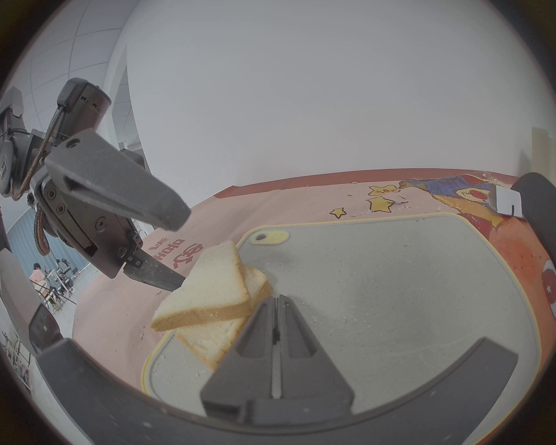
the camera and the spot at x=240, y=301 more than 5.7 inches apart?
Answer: No.
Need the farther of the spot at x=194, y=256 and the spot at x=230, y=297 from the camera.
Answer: The spot at x=194, y=256.
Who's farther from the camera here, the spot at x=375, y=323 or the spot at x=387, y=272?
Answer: The spot at x=387, y=272.
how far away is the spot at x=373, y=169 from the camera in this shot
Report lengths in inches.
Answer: 12.7 inches.
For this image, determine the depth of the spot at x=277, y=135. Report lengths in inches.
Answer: 15.4 inches.
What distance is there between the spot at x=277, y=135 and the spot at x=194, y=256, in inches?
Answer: 15.0 inches.
